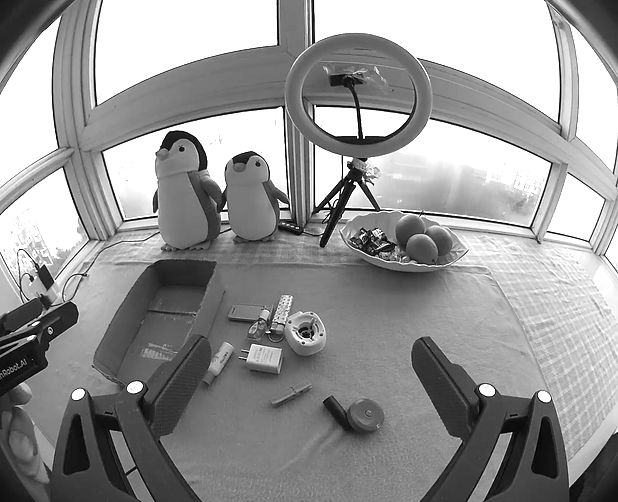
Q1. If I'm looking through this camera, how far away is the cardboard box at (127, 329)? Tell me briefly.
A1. It's roughly 0.332 m from the lens.

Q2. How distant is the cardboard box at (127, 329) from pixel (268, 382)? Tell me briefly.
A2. I'd say 0.280 m.

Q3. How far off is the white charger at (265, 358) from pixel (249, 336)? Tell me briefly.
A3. Roughly 0.055 m.

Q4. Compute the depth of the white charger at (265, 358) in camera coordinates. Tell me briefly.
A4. I'd say 0.313 m.

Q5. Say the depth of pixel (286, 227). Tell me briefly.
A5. Roughly 0.606 m from the viewpoint.

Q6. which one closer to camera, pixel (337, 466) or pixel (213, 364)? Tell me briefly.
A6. The closer one is pixel (337, 466).

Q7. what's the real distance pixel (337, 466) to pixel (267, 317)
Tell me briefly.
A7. Roughly 0.251 m in a straight line.

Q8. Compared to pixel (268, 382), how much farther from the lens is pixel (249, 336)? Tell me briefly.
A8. Roughly 0.047 m.

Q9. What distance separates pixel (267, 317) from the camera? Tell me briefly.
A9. Close to 0.378 m.

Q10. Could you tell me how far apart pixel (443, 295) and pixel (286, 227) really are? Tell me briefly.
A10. About 0.406 m, straight-line.

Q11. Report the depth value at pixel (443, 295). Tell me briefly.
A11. About 0.423 m.

